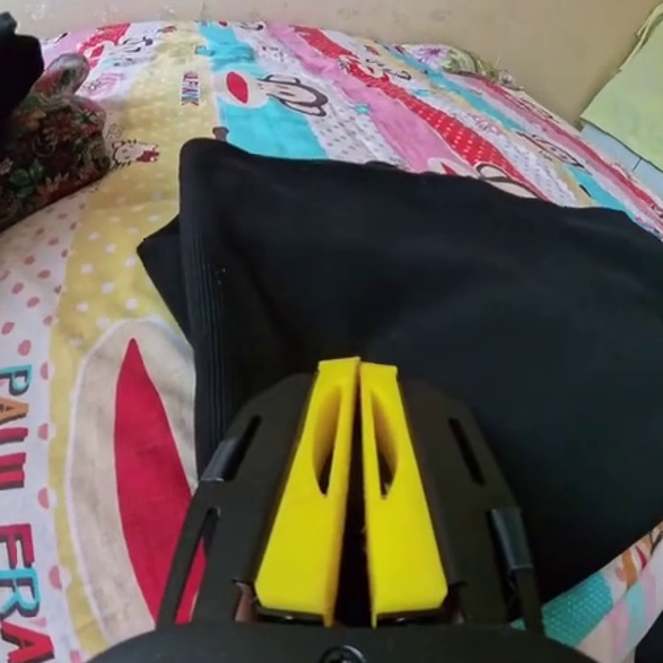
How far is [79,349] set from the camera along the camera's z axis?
191 mm

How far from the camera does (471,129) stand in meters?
0.71

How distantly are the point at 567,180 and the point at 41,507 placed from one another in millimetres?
961

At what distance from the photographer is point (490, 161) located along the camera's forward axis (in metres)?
0.60

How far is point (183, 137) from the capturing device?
410 mm

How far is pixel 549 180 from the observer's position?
2.042 ft

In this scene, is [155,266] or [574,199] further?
[574,199]

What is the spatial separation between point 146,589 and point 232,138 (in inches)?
18.47

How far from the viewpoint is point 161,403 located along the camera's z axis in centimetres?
18.0

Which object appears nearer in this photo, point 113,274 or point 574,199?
point 113,274

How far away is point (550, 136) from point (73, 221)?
52.05 inches

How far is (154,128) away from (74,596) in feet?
1.61

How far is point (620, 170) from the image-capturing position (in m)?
1.02

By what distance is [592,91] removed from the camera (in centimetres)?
184.2

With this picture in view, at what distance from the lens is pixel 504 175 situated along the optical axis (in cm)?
57.3

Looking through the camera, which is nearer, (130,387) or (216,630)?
(216,630)

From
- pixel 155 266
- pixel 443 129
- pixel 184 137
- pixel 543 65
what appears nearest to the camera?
pixel 155 266

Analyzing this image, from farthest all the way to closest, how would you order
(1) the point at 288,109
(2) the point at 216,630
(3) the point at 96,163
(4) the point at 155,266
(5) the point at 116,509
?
(1) the point at 288,109
(3) the point at 96,163
(4) the point at 155,266
(5) the point at 116,509
(2) the point at 216,630

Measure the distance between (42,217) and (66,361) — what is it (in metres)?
0.18

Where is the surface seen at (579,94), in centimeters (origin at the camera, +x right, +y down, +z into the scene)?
(158.2, -163.7, 185.1)

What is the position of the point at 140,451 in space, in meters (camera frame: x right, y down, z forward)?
(-0.094, 0.055, 0.161)

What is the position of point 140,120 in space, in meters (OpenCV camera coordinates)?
(-0.252, -0.282, 0.416)

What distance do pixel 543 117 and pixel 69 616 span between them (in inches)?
70.08
